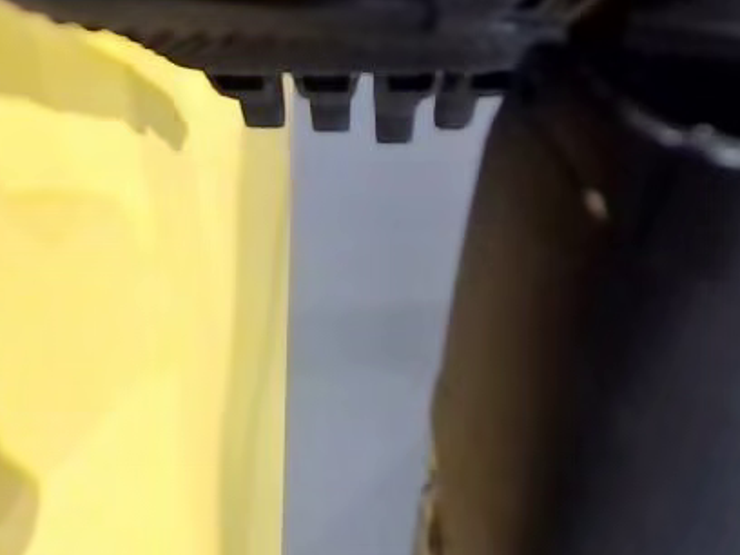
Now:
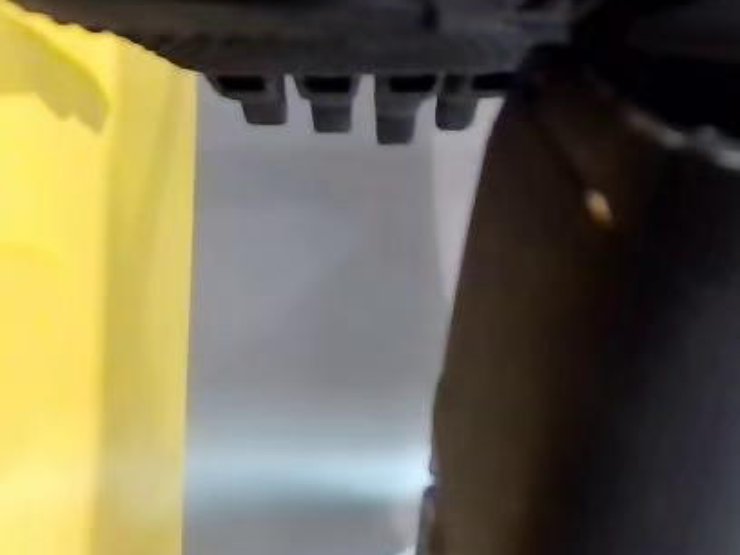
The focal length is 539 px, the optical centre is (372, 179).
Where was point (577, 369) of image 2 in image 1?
on the gripper
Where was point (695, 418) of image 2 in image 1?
on the gripper
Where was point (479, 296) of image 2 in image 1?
on the gripper
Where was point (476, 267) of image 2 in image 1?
on the gripper
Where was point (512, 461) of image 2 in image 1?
on the gripper
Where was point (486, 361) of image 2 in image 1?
on the gripper
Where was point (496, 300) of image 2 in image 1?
on the gripper
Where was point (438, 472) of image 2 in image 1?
on the gripper
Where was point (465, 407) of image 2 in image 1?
on the gripper
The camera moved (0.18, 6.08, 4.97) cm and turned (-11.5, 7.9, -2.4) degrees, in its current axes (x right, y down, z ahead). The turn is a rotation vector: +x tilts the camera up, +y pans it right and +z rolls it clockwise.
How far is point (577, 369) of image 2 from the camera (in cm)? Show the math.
Same point in image 1: it moves with the camera, so can't triangulate
Depth by eye: about 4.6 cm
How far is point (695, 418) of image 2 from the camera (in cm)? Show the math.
Same point in image 1: it moves with the camera, so can't triangulate
Depth by eye: about 4.2 cm
